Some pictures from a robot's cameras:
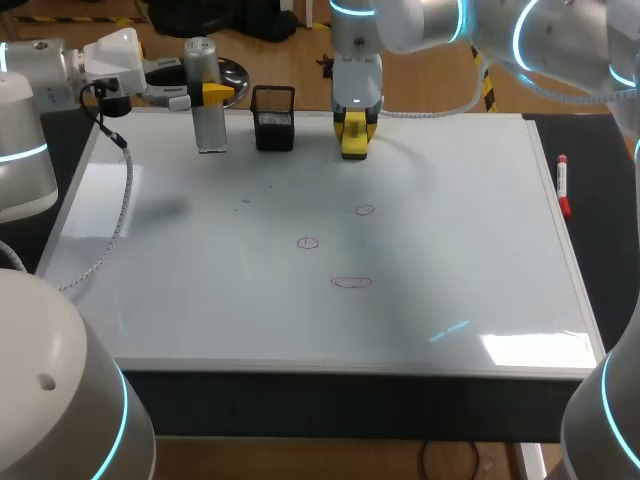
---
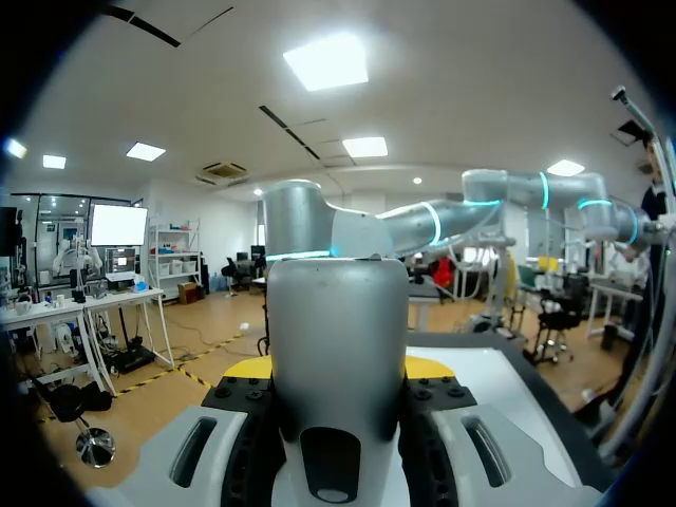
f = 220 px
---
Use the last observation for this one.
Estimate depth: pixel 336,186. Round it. around 4.8 m
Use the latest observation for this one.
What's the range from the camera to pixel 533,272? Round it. around 1.7 m
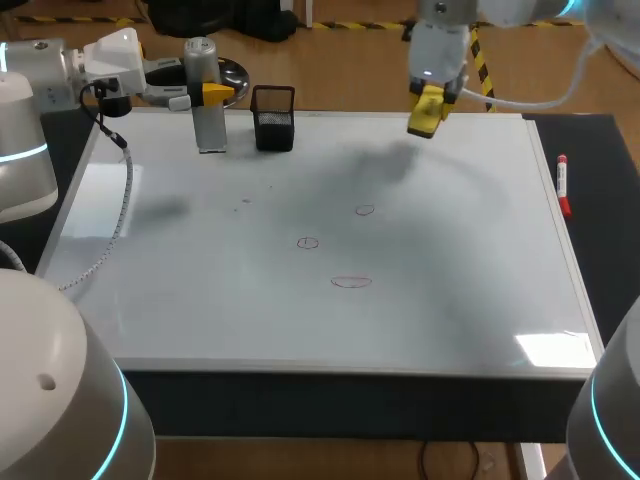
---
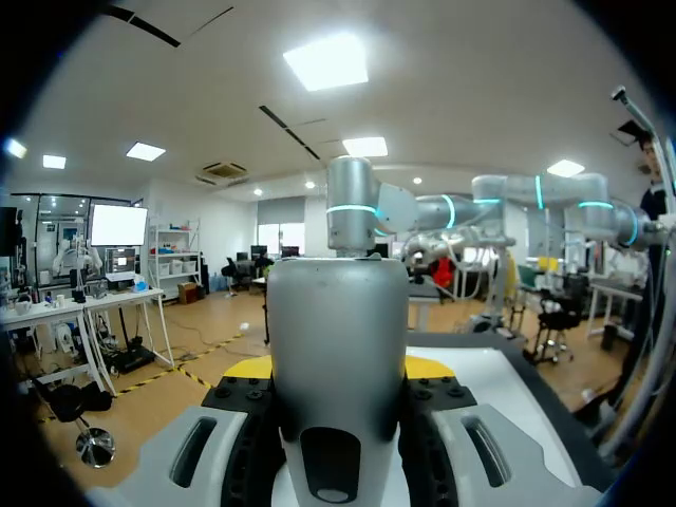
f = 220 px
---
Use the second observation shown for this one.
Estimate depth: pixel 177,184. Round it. around 3.7 m
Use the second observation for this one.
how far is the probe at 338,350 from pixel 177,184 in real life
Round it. around 5.3 m
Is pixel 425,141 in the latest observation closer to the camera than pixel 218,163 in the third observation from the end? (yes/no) yes
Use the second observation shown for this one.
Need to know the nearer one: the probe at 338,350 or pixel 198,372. the probe at 338,350
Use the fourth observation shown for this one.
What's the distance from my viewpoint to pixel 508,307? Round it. around 2.5 m
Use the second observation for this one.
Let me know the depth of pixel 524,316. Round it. around 2.7 m
